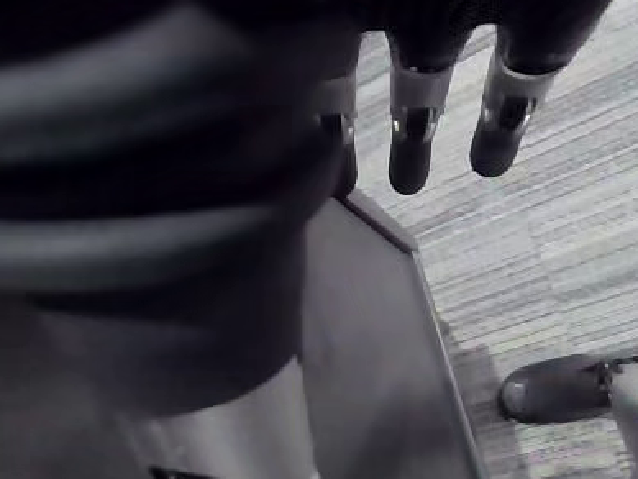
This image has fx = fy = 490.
[request] Check whether pixel column 586, row 128 lies at a greater depth than pixel column 120, row 409. True or false?
[reply] true
[request] Check whether pixel column 483, row 263 lies at a greater depth than pixel column 112, row 286. True or false?
[reply] true
[request] Check whether pixel column 609, row 56 lies at a greater depth than pixel column 209, row 304. True or false?
[reply] true
[request] Looking at this photo, what's the depth of pixel column 177, row 4? Give it in cm. Number only.
[reply] 4.5
[request] Tell me the distance between pixel column 586, row 128 and pixel column 483, row 263. Give it in cm. Number only.
[reply] 19.4
